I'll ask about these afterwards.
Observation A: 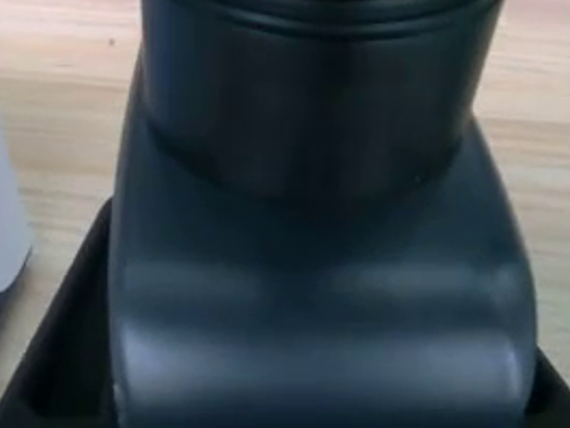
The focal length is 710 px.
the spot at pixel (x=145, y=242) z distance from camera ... 6.4cm
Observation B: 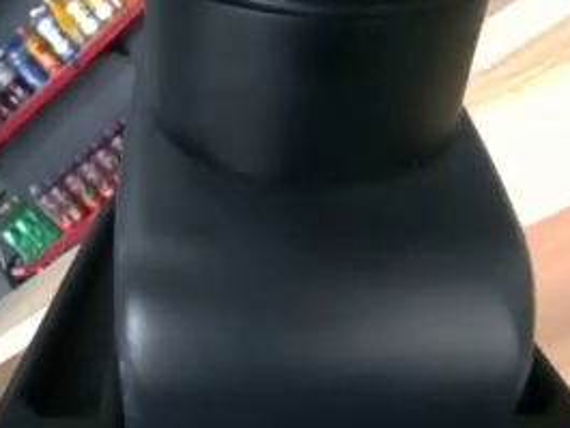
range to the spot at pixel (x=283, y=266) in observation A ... 6.4cm
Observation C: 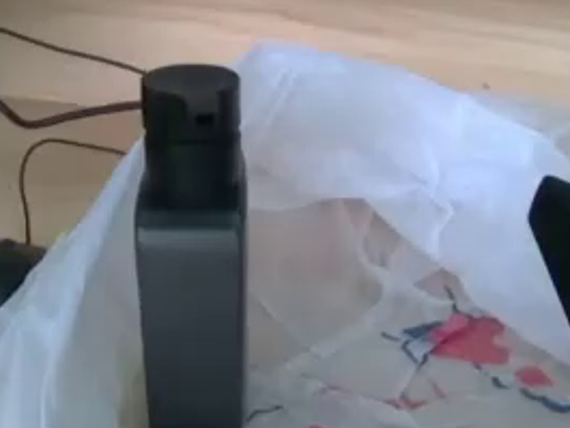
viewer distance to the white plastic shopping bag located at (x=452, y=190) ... 36.9cm
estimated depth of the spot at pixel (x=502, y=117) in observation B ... 51.2cm
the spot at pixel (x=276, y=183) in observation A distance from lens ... 6.6cm
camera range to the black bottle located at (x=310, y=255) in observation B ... 6.4cm
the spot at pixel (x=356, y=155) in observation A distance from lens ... 6.5cm
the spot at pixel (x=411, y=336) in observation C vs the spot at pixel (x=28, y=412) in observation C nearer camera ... the spot at pixel (x=28, y=412) in observation C
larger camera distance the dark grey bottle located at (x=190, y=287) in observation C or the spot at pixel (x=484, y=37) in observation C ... the spot at pixel (x=484, y=37) in observation C
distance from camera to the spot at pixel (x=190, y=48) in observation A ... 6.2cm
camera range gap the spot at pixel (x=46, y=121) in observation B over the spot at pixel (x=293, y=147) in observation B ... 222.2cm
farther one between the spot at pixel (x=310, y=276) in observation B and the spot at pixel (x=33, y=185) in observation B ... the spot at pixel (x=33, y=185) in observation B
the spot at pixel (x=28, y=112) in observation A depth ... 26.6cm
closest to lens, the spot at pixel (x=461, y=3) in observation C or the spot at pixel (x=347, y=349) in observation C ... the spot at pixel (x=347, y=349) in observation C
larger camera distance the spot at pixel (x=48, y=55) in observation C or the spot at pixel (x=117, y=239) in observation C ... the spot at pixel (x=48, y=55) in observation C
